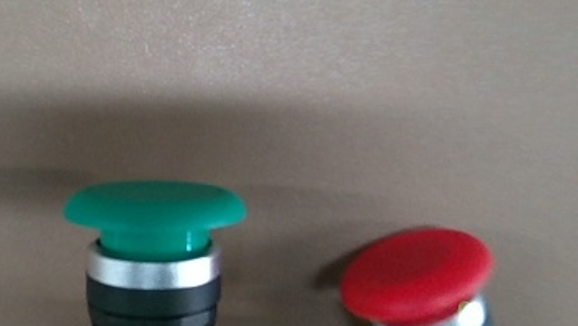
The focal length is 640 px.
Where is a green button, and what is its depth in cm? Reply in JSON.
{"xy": [149, 220], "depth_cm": 13.0}
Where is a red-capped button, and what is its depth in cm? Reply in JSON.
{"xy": [411, 279], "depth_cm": 15.5}
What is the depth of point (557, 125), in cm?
17.6
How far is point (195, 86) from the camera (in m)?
0.175
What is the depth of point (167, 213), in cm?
13.0
